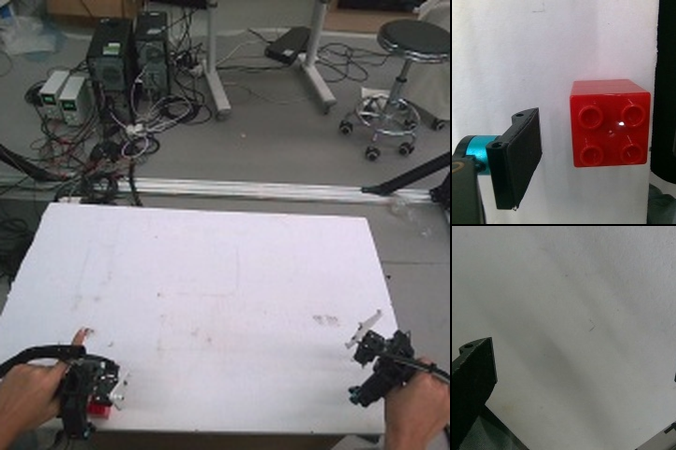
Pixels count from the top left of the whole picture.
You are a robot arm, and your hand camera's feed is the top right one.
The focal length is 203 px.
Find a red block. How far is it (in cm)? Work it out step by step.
Position in the image: (610, 122)
Edges: (571, 124), (649, 121)
Size in pixels = sqrt((649 - 571)**2 + (124 - 121)**2) = 78 px
True size ~ 2.9 cm
Depth = focal length * true size / size in pixels = 203 * 2.9 / 78 = 7.5 cm
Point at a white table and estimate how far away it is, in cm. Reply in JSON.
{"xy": [460, 60], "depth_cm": 11.7}
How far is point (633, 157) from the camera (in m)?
0.079
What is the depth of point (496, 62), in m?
0.118
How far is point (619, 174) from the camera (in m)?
0.137
